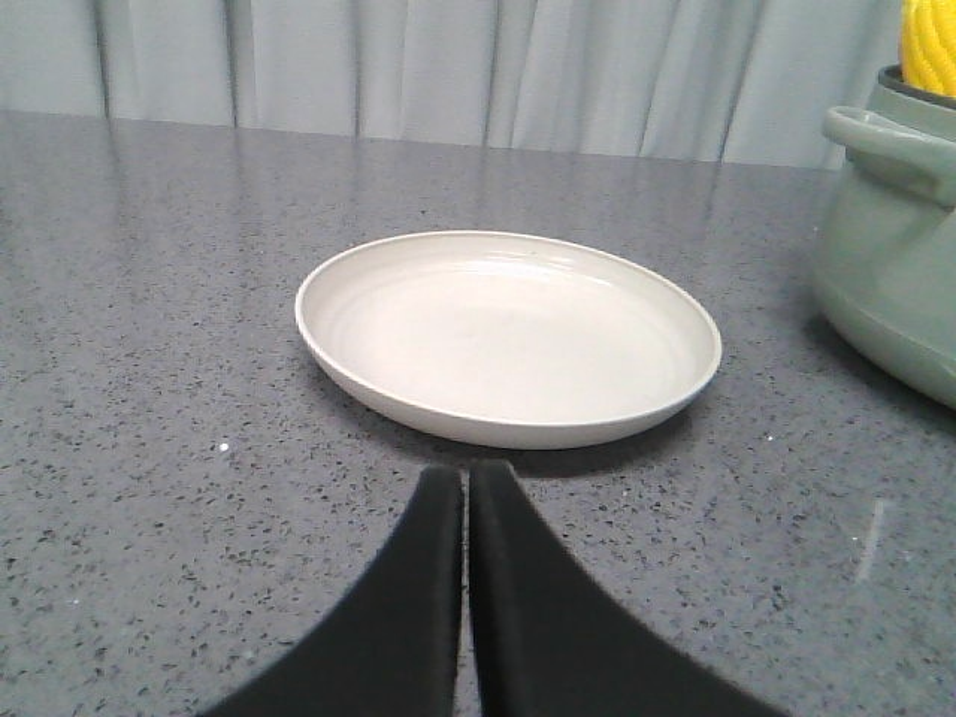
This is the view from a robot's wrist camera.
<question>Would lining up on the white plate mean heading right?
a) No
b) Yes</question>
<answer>b</answer>
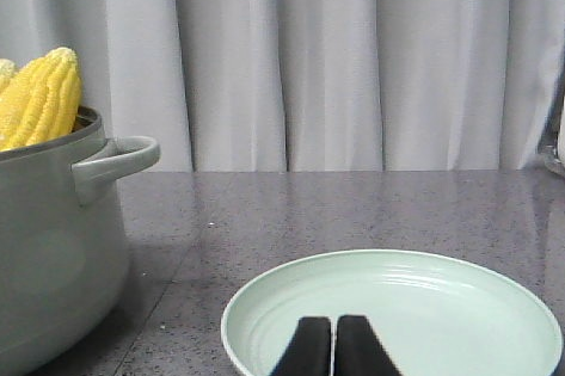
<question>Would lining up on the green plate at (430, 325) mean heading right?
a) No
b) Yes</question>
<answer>b</answer>
